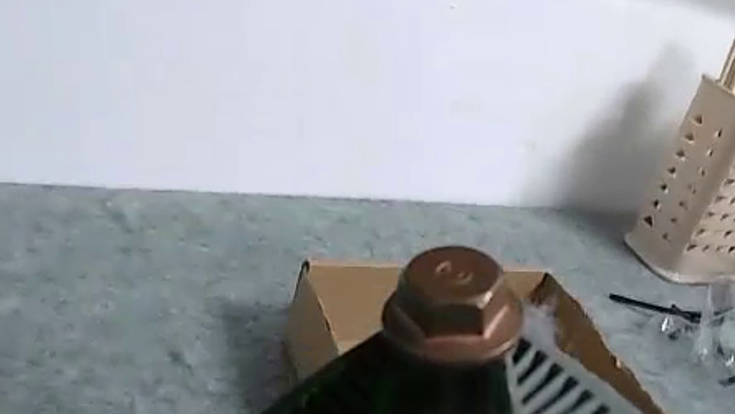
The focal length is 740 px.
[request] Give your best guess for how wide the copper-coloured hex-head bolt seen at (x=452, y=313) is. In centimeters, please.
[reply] The copper-coloured hex-head bolt seen at (x=452, y=313): about 2.1 centimeters.
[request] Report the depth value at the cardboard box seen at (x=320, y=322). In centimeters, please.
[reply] Its depth is about 34.4 centimeters.
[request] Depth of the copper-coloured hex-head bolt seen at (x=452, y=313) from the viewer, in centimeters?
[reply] The depth is 10.9 centimeters.
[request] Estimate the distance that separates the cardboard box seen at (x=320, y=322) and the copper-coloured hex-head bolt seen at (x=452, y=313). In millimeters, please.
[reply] Approximately 247 millimeters.
